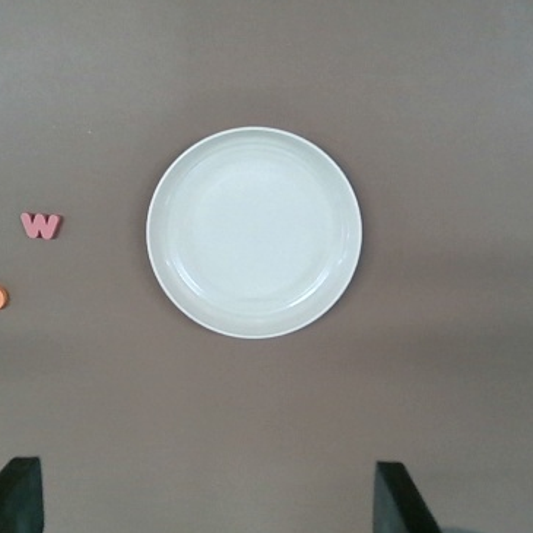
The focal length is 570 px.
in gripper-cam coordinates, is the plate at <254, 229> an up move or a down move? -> Up
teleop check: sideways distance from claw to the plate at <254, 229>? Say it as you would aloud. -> Right two centimetres
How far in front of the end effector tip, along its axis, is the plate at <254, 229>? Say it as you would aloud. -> Thirty-nine centimetres
